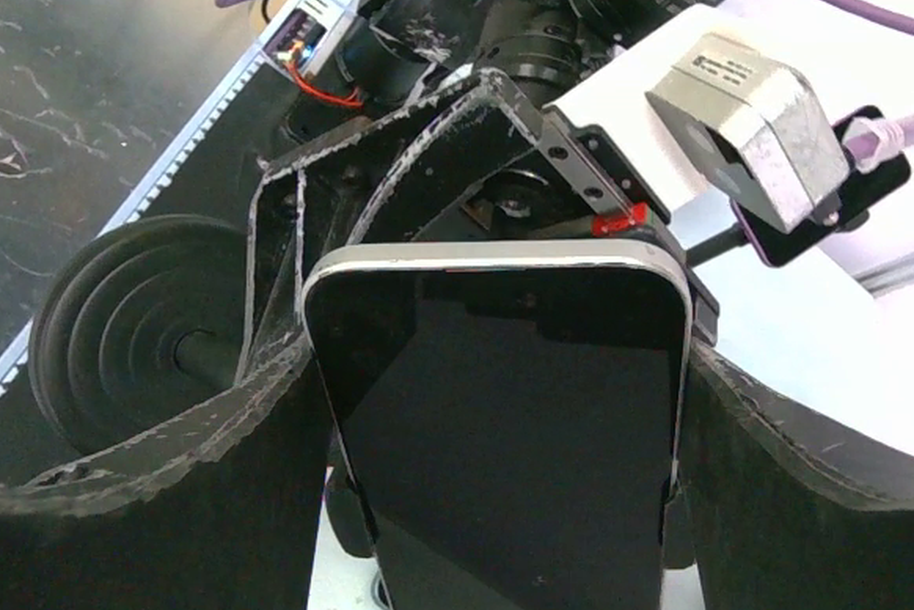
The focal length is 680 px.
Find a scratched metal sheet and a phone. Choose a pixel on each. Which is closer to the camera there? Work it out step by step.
Scratched metal sheet: at (38, 44), depth ≈ 40.9 cm
Phone: at (500, 348), depth ≈ 12.6 cm
Depths: 12.6 < 40.9
Closer: phone
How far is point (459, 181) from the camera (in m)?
0.179
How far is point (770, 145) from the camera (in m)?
0.160
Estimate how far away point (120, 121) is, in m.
0.422
